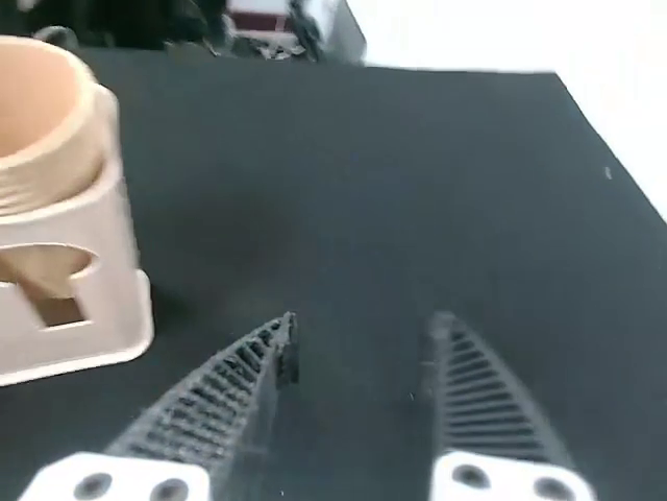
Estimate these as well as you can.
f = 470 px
| estimated depth of pixel x=526, y=117 | 47.7 cm |
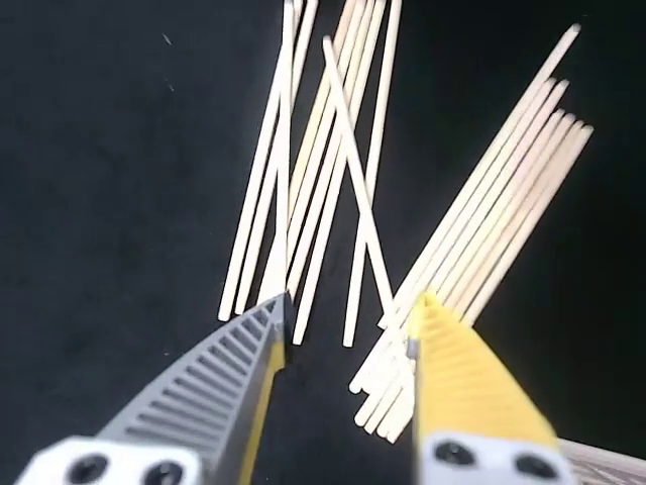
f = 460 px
| estimated depth of the black counter at x=122, y=151 | 24.0 cm |
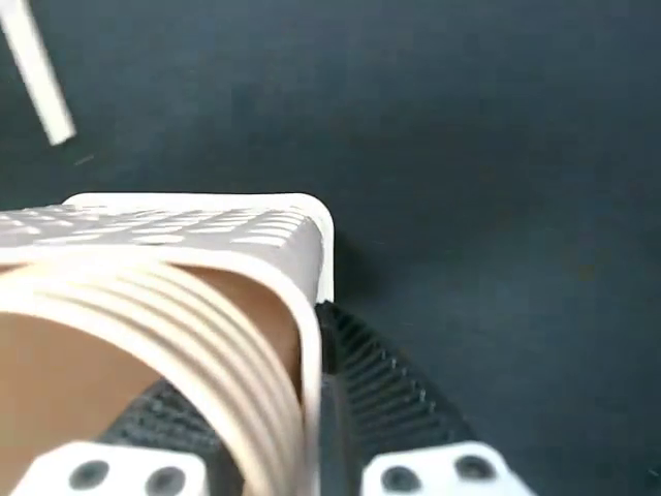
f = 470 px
| estimated depth of pixel x=418, y=362 | 25.2 cm |
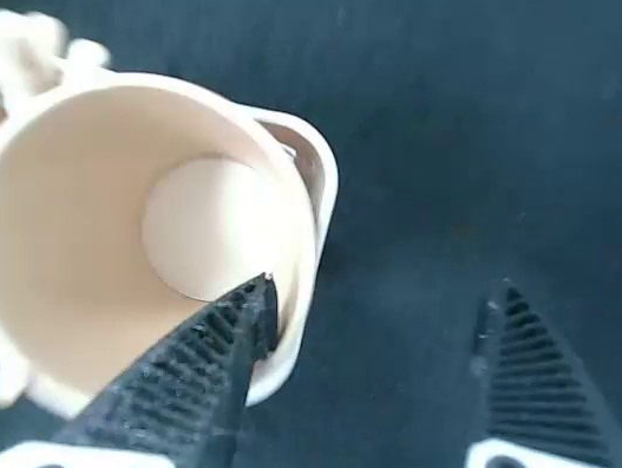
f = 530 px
| estimated depth of pixel x=403, y=115 | 29.3 cm |
